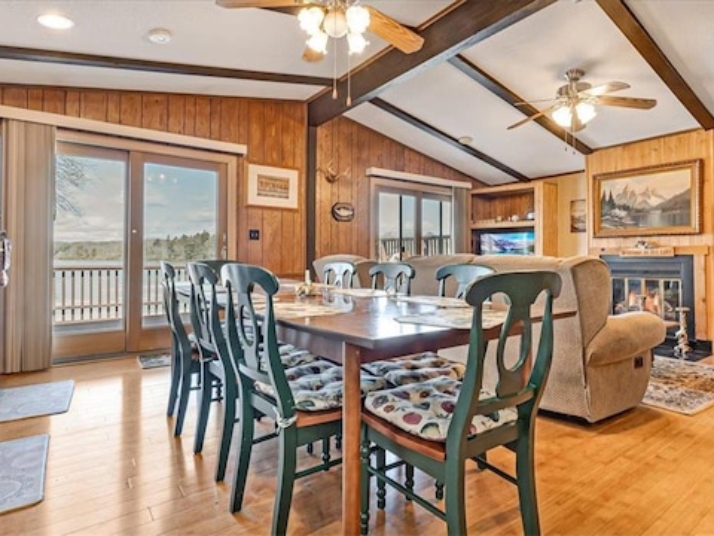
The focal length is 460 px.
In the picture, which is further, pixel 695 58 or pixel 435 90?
pixel 435 90

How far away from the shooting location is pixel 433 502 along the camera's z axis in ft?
6.03

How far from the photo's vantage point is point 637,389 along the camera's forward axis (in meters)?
2.82

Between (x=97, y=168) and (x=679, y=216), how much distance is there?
622 centimetres

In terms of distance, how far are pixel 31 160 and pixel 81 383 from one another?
1910 mm

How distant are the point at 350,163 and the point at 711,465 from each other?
200 inches

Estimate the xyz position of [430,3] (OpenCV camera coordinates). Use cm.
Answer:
(57, -202, 348)

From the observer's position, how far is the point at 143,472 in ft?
7.00

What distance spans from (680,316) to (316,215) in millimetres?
4342

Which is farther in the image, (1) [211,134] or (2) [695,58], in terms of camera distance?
(1) [211,134]

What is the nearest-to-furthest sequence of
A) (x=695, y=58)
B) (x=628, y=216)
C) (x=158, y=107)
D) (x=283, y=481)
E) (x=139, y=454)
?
1. (x=283, y=481)
2. (x=139, y=454)
3. (x=695, y=58)
4. (x=158, y=107)
5. (x=628, y=216)

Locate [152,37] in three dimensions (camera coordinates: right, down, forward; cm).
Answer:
(-153, -172, 348)

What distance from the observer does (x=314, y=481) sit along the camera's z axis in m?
2.02

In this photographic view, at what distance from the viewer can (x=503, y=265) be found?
2772mm

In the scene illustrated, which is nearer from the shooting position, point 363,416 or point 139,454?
point 363,416

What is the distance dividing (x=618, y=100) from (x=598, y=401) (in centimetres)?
271

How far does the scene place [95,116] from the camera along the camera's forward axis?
430cm

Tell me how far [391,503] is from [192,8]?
10.6ft

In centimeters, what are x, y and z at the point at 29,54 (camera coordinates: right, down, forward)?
(-244, -159, 351)

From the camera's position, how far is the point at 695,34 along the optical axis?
3596 millimetres

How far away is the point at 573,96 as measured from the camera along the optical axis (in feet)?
13.2

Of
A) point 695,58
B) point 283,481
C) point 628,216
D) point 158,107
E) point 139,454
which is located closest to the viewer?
point 283,481

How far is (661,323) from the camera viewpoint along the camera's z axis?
287 centimetres
